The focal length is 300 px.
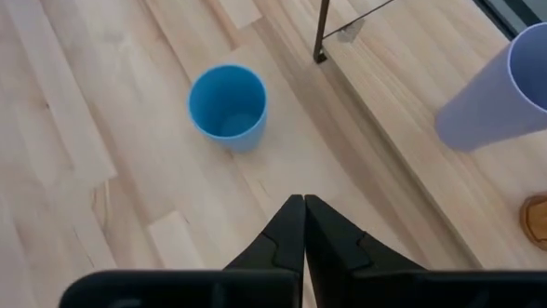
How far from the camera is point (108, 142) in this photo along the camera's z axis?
398mm

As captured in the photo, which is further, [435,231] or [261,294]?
[435,231]

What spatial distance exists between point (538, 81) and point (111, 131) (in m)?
0.469

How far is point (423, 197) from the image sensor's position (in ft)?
1.201

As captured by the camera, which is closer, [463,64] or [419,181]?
[419,181]

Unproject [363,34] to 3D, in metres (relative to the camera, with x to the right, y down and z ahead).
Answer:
(0.111, -0.148, 0.373)

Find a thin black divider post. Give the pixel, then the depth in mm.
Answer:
[322,20], 331 mm

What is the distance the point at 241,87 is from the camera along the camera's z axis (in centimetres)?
33.7

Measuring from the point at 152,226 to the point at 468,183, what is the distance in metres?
0.368

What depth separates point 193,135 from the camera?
15.58 inches

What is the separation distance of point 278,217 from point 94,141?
39.5 cm

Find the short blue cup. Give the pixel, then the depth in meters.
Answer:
(228, 104), 0.371 meters

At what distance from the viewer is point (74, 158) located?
0.395 metres

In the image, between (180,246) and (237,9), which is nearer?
(180,246)

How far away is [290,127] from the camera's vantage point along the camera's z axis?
0.394 m

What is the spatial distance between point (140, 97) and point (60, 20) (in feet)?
0.593

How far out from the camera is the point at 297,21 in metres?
0.431

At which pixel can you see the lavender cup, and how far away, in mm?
(513, 88), 214 mm

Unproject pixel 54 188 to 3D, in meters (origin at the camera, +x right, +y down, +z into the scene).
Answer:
(-0.278, 0.044, 0.386)

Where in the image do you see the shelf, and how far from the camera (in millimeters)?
[402,69], 360 millimeters

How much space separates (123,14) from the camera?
445 millimetres
